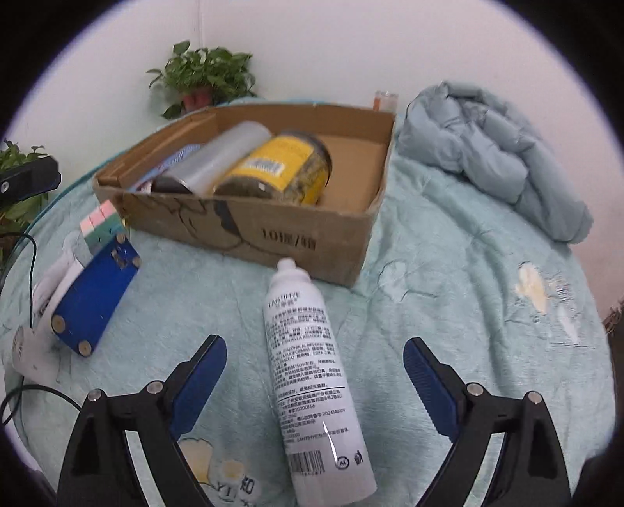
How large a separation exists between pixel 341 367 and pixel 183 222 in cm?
18.9

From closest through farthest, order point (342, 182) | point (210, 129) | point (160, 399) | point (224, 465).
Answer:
point (160, 399), point (224, 465), point (342, 182), point (210, 129)

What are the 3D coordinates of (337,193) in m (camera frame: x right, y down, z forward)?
(0.029, -0.094, 0.292)

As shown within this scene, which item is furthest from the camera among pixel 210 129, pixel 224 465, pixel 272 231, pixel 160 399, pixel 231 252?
pixel 210 129

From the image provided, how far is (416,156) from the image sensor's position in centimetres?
36.5

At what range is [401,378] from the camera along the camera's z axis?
5.80 inches

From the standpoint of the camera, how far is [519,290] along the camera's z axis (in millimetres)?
187

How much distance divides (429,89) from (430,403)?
553mm

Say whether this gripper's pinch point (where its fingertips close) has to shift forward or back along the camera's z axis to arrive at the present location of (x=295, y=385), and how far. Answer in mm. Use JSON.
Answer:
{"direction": "back", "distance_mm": 23}

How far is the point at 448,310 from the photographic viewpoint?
0.18 metres

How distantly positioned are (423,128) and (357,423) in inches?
17.78

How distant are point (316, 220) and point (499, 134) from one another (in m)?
0.41

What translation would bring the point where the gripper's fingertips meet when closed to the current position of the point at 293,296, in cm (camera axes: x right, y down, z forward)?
(-1.3, -2.1, 1.0)

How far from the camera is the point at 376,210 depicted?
0.476 ft

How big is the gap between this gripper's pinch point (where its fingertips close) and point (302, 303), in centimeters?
2.0

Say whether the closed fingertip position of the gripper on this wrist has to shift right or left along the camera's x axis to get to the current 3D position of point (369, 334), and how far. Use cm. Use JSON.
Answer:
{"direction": "right", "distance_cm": 3.9}

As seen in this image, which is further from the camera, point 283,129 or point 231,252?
point 283,129

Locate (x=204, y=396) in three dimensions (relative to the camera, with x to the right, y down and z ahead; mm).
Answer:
(-45, 52, 81)

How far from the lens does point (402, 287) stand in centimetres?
18.6

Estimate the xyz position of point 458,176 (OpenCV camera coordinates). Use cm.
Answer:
(25.7, -16.4, 35.1)

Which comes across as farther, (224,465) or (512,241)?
(512,241)

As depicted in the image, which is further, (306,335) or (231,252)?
(231,252)

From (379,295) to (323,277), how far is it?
0.152 feet

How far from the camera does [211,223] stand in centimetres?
18.9

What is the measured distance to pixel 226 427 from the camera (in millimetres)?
123

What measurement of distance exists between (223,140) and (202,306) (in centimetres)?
18.4

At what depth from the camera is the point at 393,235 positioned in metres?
0.22
